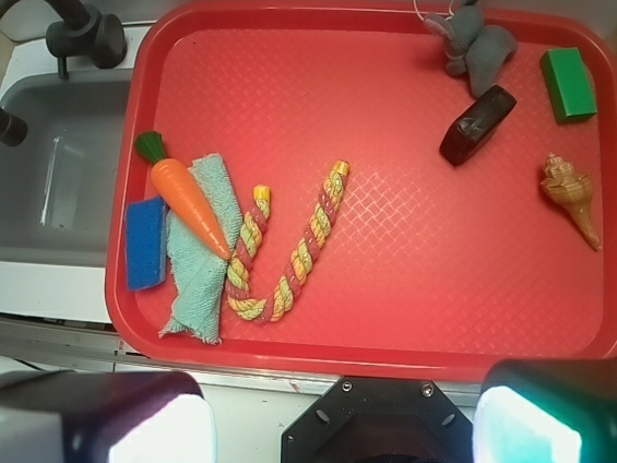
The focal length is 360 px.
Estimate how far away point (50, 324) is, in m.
0.292
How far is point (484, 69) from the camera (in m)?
0.265
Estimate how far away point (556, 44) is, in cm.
28.4
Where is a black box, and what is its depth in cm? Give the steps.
Pixel: (477, 126)
Edges: (443, 157), (508, 92)
Apparent size = √((508 - 443)² + (157 - 92)²) = 92 px
Actual size ≈ 6.2 cm
Distance from the camera = focal length · actual size / apparent size = 360 · 6.2 / 92 = 24.3 cm
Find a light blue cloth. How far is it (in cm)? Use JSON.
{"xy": [203, 253], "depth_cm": 26.9}
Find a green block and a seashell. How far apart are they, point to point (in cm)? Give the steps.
Green block: at (569, 84), depth ≈ 26.9 cm
Seashell: at (571, 197), depth ≈ 25.3 cm
Difference across the image ≈ 9.4 cm
Depth difference = 26.9 - 25.3 = 1.6 cm
Straight-line distance = √(difference across the image² + depth difference²) = √(9.4² + 1.6²) = 9.5 cm
